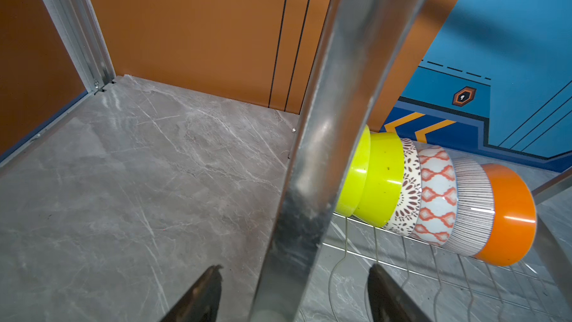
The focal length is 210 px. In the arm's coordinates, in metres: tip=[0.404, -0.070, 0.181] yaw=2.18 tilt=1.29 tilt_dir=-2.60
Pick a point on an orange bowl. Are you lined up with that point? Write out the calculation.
Orange bowl: at (505, 250)
Going straight down, the gripper lands at: (296, 276)
Error right in the image: about 0.248 m
Error up in the image: about 0.066 m
Image right, in the arm's axes = (cos(yaw), sin(yaw)) = (cos(2.18), sin(2.18)) = (-0.572, 0.820)
Image up, in the arm's axes = (-sin(yaw), cos(yaw)) = (-0.820, -0.572)
Move = error right * image right + error up * image up = 0.248 * (-0.572, 0.820) + 0.066 * (-0.820, -0.572) = (-0.196, 0.166) m
New position = tip + move = (0.404, -0.070) + (-0.196, 0.166) = (0.208, 0.096) m
Distance to move = sqrt((-0.196)^2 + 0.166^2) = 0.257 m
Lined up (within 0.02 m)? 0.257 >= 0.02, so no
